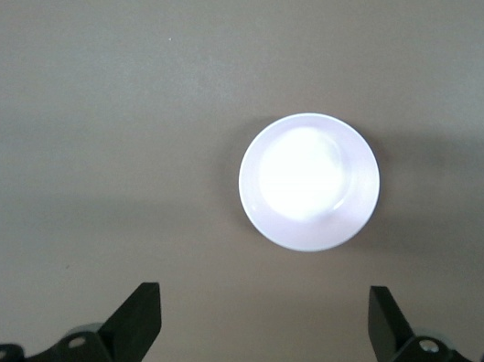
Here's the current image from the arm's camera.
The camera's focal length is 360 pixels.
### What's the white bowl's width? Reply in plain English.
I'd estimate 12.1 cm.

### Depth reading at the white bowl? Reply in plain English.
34.4 cm or so.

